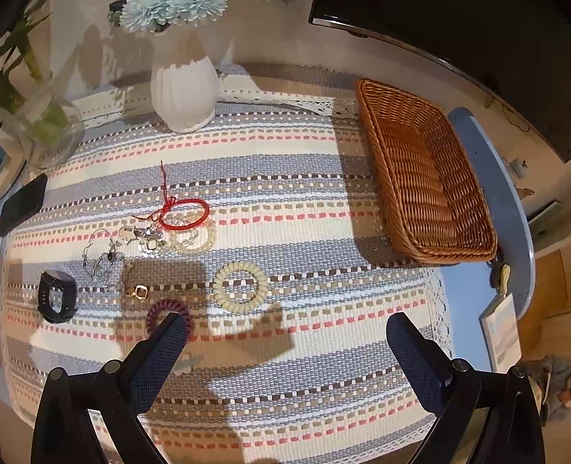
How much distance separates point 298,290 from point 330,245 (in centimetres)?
6.2

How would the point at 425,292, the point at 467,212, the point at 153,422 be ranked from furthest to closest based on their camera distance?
1. the point at 467,212
2. the point at 425,292
3. the point at 153,422

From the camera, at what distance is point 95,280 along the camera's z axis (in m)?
0.210

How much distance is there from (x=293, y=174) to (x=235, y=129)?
11.2 centimetres

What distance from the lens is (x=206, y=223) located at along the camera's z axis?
254 mm

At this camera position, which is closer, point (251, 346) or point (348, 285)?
point (251, 346)

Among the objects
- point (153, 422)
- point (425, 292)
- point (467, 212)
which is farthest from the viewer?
point (467, 212)

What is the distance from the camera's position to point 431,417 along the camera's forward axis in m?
0.192

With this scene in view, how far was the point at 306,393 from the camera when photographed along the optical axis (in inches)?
7.87

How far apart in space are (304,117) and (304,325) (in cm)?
29.2

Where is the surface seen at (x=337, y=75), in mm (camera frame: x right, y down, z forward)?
(91, -279, 349)

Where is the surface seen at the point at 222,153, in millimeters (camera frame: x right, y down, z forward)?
(-83, -104, 294)

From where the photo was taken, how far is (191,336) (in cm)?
20.9

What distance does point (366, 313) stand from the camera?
0.238 m

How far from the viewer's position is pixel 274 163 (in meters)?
0.296

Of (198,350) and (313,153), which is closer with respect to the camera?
(198,350)

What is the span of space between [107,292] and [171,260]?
0.092 metres

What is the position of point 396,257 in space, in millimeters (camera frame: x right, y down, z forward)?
(135, 30, 267)

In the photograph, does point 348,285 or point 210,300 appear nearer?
point 210,300

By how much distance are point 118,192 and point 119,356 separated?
20.4 centimetres

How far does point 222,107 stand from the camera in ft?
1.075

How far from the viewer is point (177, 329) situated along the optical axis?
0.094 meters

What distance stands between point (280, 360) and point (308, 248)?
0.400 ft
